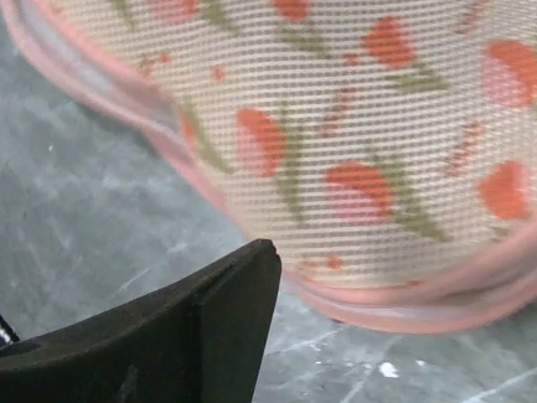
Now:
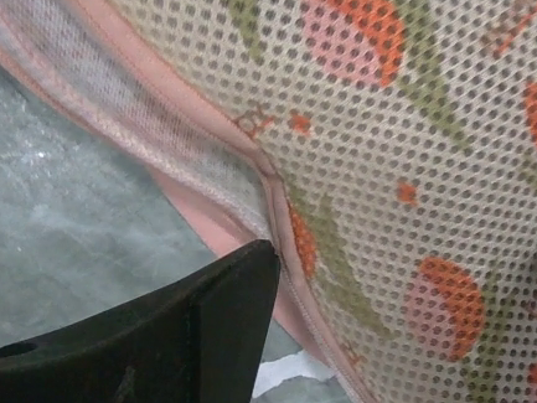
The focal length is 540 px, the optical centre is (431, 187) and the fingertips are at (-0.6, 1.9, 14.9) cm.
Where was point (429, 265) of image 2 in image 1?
[243, 115]
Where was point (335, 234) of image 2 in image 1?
[196, 118]
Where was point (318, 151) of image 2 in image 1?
[177, 70]
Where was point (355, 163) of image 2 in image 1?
[193, 68]
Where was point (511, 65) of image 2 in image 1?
out of view
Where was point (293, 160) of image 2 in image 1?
[168, 80]
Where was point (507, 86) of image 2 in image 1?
out of view
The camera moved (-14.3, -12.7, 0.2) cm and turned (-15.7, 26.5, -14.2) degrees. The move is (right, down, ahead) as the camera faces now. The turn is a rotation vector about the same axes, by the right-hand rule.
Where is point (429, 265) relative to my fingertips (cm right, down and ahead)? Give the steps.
In image 1: (243, 115)
Lens distortion: small
Without the rotation = (243, 115) rotated by (15.7, -26.5, 14.2) degrees = (-106, -215)
Parallax in x = -106 - 429 = -535 px
Pixels from centre = -106 - 431 = -537 px
Depth = (focal length * move right - pixels from centre * move ahead) / parallax = (540 * (-14.3) - (-537) * 0.2) / (-535) = (-7722 - (-107.4)) / (-535) = -7614.6 / (-535) = 14.2 cm
Right of the camera = (x - centre x) * depth / focal length = (429 - 431) * 14.2 / 540 = -0.1 cm
Down from the camera = (y - centre y) * depth / focal length = (265 - 187) * 14.2 / 540 = 2.1 cm
Offset = (right, down, depth) - fingertips = (-0.1, 2.1, 14.2) - (-0.6, 1.9, 14.9) = (0.5, 0.2, -0.7) cm
Between the fingers? yes
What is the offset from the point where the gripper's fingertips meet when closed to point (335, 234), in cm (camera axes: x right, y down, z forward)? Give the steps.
In image 1: (196, 118)
Lens distortion: small
Without the rotation = (196, 118) rotated by (15.7, -26.5, 14.2) degrees = (-206, -249)
Parallax in x = -206 - 335 = -541 px
Pixels from centre = -206 - 431 = -637 px
Depth = (focal length * move right - pixels from centre * move ahead) / parallax = (540 * (-14.3) - (-637) * 0.2) / (-541) = (-7722 - (-127.4)) / (-541) = -7594.6 / (-541) = 14.0 cm
Right of the camera = (x - centre x) * depth / focal length = (335 - 431) * 14.0 / 540 = -2.5 cm
Down from the camera = (y - centre y) * depth / focal length = (234 - 187) * 14.0 / 540 = 1.2 cm
Offset = (right, down, depth) - fingertips = (-2.5, 1.2, 14.0) - (-0.6, 1.9, 14.9) = (-1.9, -0.7, -0.9) cm
Between the fingers? maybe
